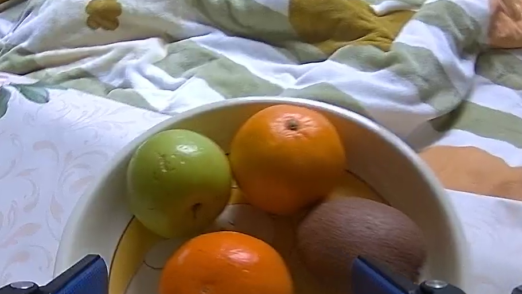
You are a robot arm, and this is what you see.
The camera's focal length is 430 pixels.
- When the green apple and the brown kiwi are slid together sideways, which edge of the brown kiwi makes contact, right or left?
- Left
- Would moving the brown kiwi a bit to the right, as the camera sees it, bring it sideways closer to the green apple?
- No
